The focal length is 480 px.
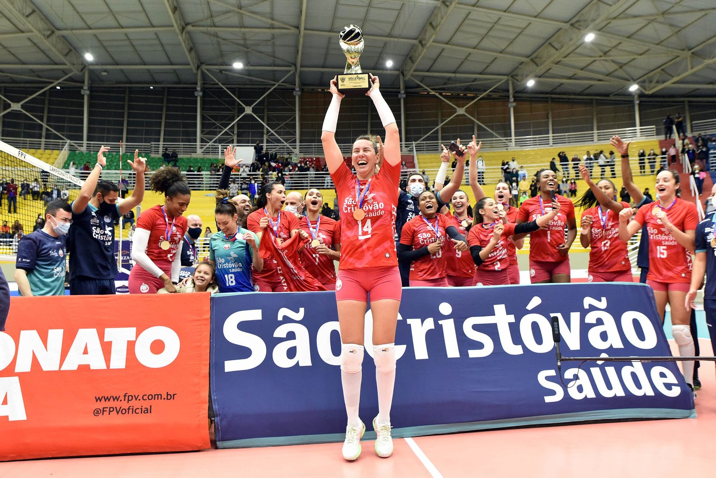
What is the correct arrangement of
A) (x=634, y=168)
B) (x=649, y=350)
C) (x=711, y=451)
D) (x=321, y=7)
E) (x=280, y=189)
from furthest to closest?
(x=634, y=168) → (x=321, y=7) → (x=280, y=189) → (x=649, y=350) → (x=711, y=451)

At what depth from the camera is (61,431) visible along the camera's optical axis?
3322mm

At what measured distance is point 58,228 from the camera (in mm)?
4434

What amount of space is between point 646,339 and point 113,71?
1183 inches

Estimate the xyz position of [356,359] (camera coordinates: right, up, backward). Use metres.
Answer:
(-0.01, -0.82, -3.26)

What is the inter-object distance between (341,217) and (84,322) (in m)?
2.08

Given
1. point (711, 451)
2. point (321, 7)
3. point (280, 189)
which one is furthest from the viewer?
point (321, 7)

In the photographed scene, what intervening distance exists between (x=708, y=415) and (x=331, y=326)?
10.4 feet

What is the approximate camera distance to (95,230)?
4664 millimetres

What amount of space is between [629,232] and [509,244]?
1.31 metres

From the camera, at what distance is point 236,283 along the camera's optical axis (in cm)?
471

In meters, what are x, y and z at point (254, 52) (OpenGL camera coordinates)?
(-5.38, 9.67, -25.06)

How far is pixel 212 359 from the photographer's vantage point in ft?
12.0

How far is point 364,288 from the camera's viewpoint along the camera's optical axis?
11.0 feet

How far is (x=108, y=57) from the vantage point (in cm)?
2544

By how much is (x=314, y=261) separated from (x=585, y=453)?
10.2ft

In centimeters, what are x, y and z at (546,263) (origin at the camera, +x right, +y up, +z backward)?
(219, -28, -563)

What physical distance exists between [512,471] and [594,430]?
3.69 feet

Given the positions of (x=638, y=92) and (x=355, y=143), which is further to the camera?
(x=638, y=92)

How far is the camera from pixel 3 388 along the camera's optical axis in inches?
134

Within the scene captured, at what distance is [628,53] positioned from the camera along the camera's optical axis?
24047 millimetres

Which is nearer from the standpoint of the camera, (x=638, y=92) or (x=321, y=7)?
(x=321, y=7)

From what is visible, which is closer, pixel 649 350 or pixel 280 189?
pixel 649 350
